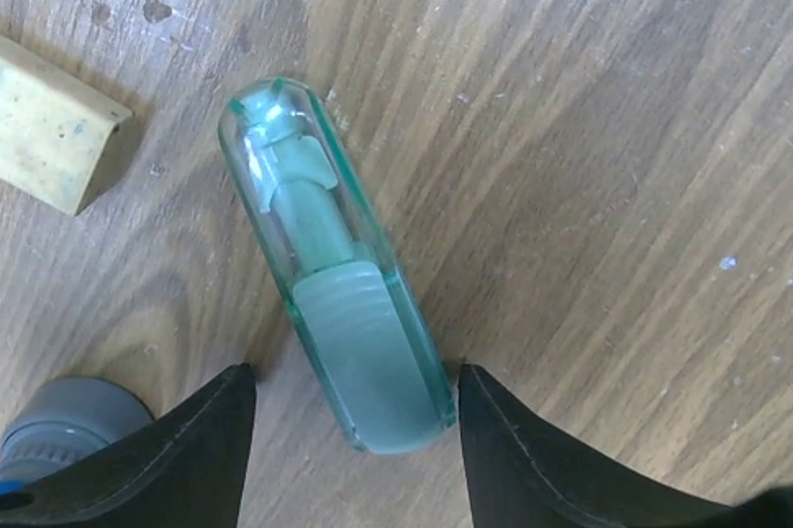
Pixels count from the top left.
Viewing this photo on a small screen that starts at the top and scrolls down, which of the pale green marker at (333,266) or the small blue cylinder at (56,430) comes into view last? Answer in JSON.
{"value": "the small blue cylinder"}
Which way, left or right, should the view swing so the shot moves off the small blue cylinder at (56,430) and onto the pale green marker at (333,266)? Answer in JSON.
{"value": "right"}
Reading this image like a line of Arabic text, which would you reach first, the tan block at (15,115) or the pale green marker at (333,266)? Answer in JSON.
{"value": "the pale green marker"}
